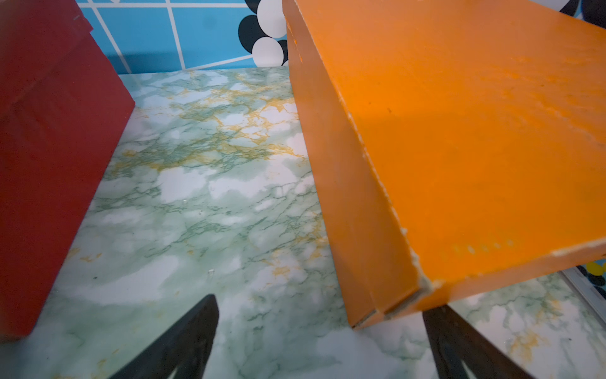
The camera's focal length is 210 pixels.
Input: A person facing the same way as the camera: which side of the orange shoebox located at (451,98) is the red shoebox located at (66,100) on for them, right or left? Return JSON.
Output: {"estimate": "left"}
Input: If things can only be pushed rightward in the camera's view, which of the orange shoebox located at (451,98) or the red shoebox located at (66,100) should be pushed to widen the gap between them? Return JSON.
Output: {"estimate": "the orange shoebox"}
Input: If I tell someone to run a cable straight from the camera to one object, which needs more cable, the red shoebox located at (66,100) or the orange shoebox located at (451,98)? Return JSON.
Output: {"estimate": "the red shoebox"}
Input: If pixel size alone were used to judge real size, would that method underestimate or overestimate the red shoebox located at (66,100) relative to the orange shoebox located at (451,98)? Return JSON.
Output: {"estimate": "underestimate"}
